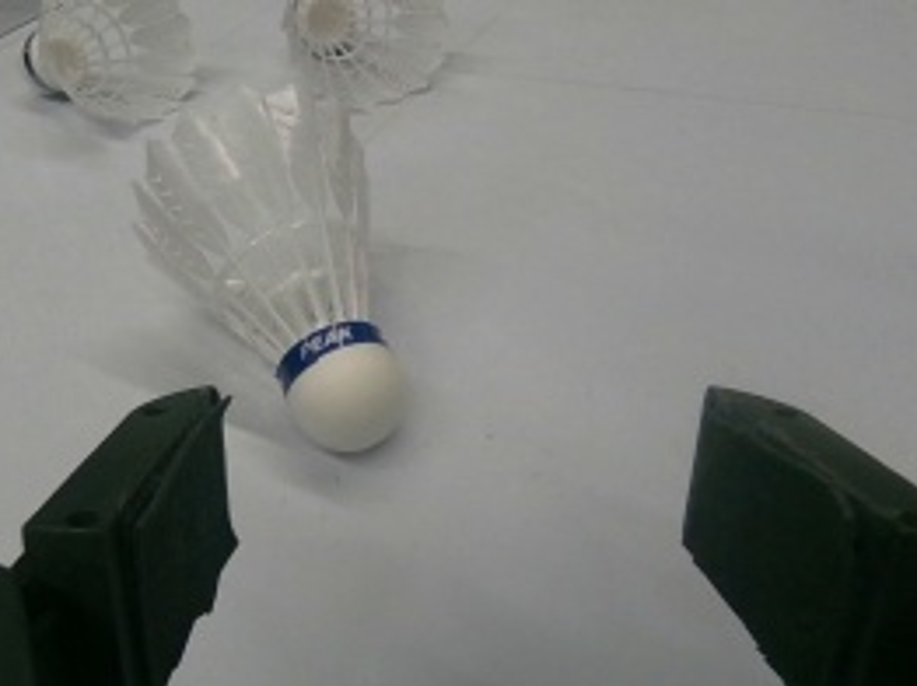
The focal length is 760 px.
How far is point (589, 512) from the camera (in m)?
0.155
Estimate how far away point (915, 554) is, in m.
0.066
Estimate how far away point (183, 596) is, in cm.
8.1
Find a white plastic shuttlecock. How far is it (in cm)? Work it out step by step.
Location: (253, 197)
Edge pixels: (233, 94), (292, 414)
Apparent span = √((292 − 233)² + (414 − 94)²) = 325 px
True span ≈ 7.4 cm
Distance from the camera = focal length × true span ÷ apparent span = 760 × 7.4 ÷ 325 = 17.3 cm
